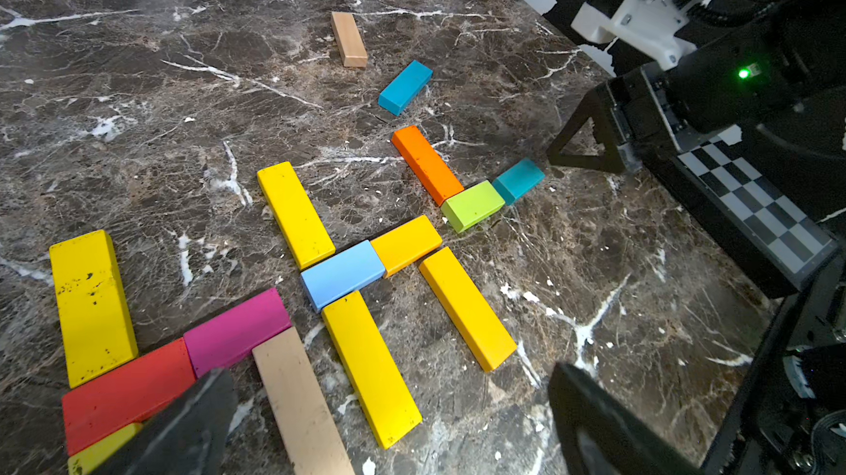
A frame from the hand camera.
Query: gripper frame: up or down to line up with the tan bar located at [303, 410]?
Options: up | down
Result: down
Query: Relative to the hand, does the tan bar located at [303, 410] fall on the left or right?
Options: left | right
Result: left
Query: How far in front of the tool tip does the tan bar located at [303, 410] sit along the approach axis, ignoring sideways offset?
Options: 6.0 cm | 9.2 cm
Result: 6.0 cm
